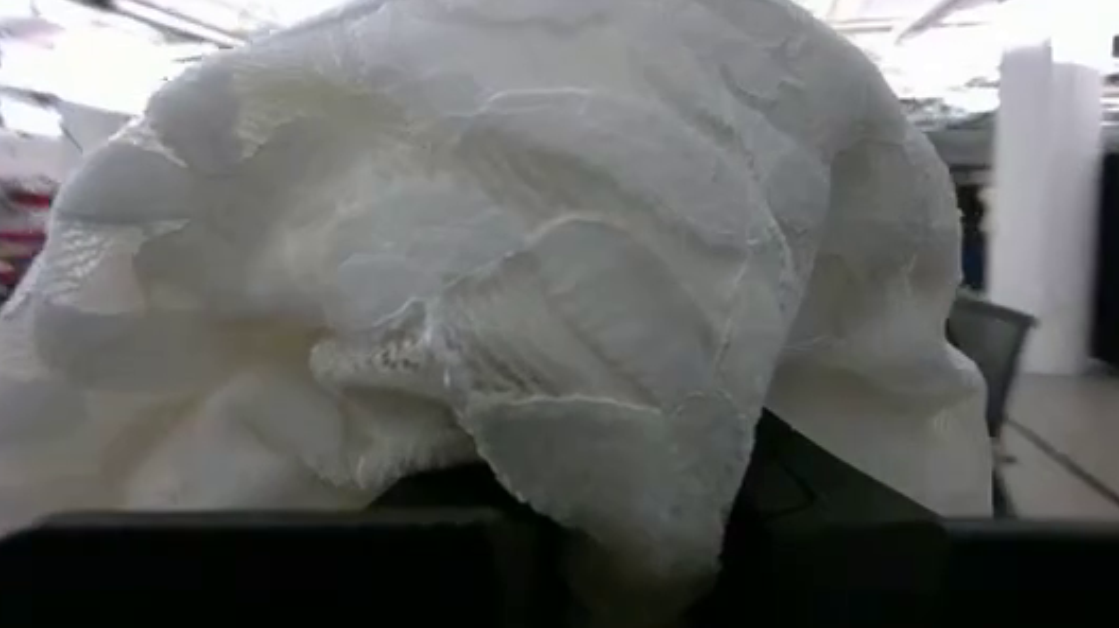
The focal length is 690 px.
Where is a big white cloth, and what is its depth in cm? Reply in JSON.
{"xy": [521, 223], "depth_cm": 7.6}
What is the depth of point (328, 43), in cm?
8.8
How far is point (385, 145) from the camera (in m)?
0.083
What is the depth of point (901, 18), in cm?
468.7
